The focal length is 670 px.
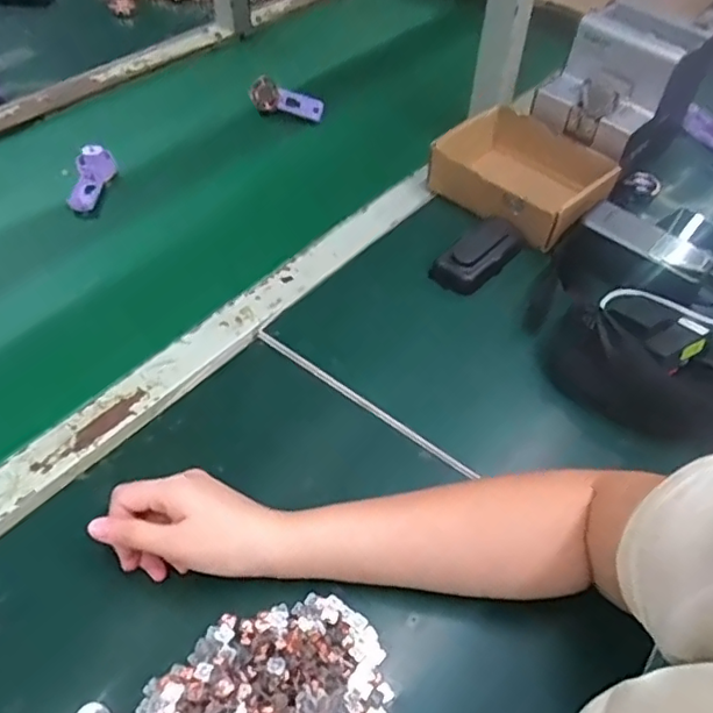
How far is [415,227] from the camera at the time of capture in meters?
0.716

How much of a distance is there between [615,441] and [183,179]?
2.057 ft

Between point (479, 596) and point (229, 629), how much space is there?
16.5cm

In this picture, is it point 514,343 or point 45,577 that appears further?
point 514,343

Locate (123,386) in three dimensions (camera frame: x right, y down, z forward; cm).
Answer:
(-18.9, 2.5, 55.3)

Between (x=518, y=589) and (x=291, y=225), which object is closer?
(x=518, y=589)

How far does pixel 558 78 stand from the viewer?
0.785 meters

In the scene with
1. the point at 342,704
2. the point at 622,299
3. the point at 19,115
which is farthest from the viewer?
the point at 19,115

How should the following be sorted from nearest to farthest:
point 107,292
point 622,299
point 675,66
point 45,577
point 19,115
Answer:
point 45,577 < point 622,299 < point 675,66 < point 19,115 < point 107,292

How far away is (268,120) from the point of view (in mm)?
866

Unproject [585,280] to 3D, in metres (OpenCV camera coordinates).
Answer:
(0.221, -0.073, 0.637)

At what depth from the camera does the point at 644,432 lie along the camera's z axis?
53.9 cm

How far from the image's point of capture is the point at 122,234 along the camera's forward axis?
88.8 centimetres

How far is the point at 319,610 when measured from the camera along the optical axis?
43.9 cm

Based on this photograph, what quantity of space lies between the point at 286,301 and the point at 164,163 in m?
0.364

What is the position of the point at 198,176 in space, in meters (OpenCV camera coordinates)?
(-0.204, -0.233, 0.881)

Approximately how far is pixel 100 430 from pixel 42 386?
1.509ft

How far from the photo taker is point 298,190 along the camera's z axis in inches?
35.07

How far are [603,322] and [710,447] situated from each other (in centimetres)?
13.3

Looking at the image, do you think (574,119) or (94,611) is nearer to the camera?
(94,611)

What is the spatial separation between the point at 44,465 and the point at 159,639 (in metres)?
0.153

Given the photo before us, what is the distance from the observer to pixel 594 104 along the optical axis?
2.362 ft

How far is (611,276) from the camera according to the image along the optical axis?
0.629 m
